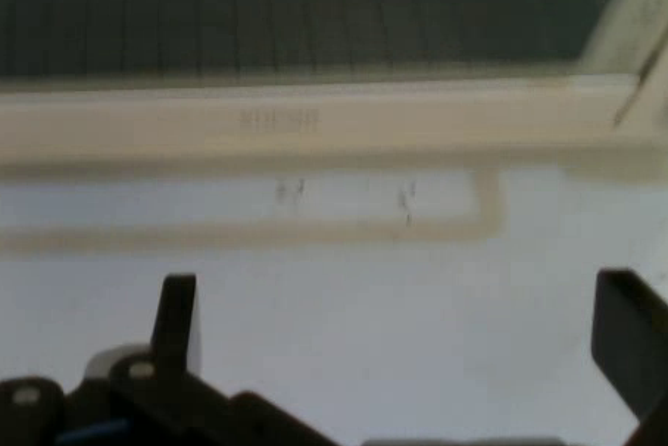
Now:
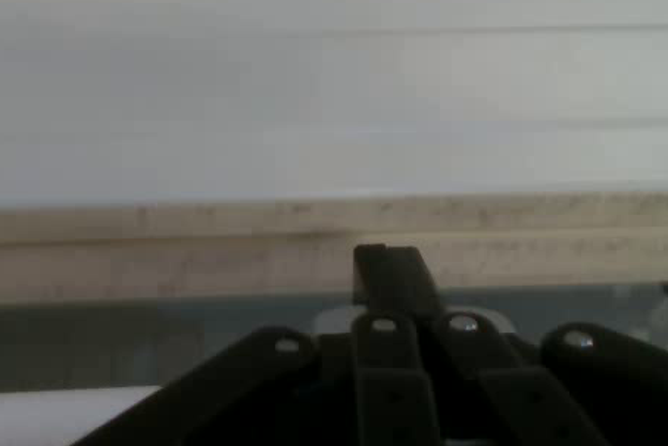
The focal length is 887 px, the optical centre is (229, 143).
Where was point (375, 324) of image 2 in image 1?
on the gripper
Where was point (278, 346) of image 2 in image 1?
on the gripper
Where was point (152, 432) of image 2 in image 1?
on the gripper
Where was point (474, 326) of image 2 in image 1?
on the gripper
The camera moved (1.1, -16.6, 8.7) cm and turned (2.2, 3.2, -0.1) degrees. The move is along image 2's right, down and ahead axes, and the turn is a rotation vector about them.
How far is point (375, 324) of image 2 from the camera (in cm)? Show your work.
In image 1: it moves with the camera, so can't triangulate
Depth: about 13.7 cm
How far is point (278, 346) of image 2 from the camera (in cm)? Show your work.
In image 1: it moves with the camera, so can't triangulate
Depth: about 13.3 cm
